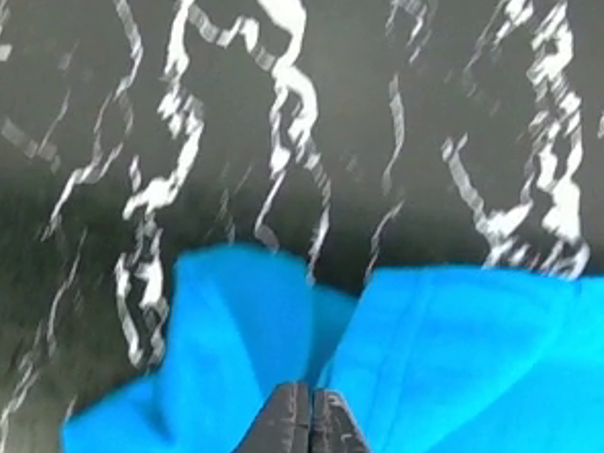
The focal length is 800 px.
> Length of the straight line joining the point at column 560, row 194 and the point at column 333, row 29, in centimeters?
13.4 centimeters
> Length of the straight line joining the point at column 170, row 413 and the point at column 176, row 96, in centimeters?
13.8 centimeters
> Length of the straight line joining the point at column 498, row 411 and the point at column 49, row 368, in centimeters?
19.3 centimeters
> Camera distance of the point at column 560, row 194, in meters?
About 0.386 meters.
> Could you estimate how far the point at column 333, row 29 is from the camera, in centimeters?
37.7 centimeters or so.
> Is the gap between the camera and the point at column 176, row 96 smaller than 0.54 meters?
yep
